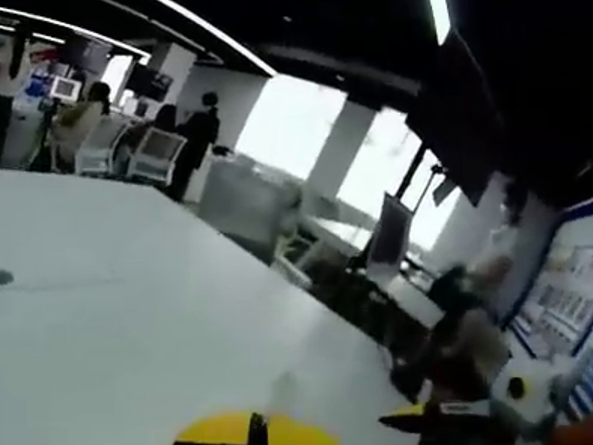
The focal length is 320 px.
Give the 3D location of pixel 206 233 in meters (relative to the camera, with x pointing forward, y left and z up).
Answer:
(0.927, 0.267, -0.032)

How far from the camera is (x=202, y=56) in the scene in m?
5.482

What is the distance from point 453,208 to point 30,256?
4249 mm

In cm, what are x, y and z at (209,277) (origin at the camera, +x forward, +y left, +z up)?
(66.3, 18.7, -11.8)

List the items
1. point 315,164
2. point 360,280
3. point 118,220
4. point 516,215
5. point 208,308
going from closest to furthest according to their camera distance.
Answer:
point 208,308
point 118,220
point 360,280
point 516,215
point 315,164

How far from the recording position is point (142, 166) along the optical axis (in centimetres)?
263.1

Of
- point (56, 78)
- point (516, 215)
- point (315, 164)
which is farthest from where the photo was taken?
point (315, 164)

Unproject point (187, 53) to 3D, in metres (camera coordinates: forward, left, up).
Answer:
(5.180, 1.942, 3.290)

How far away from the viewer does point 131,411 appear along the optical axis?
25.9cm

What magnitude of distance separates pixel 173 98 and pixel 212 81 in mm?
825

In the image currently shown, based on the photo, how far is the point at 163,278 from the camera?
560mm

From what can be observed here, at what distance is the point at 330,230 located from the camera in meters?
2.184

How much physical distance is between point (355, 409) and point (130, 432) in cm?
35.7

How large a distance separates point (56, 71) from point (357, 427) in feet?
22.492

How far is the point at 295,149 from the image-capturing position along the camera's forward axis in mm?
5045

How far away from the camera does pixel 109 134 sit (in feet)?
6.991

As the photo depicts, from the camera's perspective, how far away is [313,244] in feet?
7.399

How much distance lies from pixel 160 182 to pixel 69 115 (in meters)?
1.108

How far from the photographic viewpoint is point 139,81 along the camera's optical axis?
2.843m

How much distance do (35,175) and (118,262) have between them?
510 mm

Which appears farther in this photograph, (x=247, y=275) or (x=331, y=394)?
(x=247, y=275)

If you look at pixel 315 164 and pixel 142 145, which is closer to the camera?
pixel 142 145

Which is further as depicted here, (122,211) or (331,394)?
(122,211)
